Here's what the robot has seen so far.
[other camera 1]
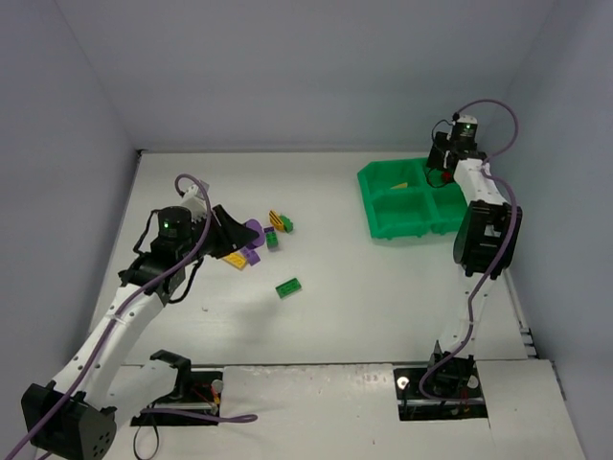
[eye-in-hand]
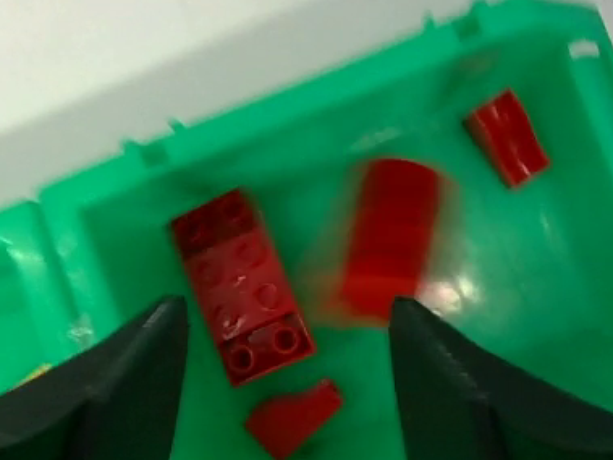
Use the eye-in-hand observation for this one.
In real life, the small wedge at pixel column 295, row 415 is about 3.3 cm long.
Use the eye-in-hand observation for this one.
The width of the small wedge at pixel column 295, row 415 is 1.7 cm.
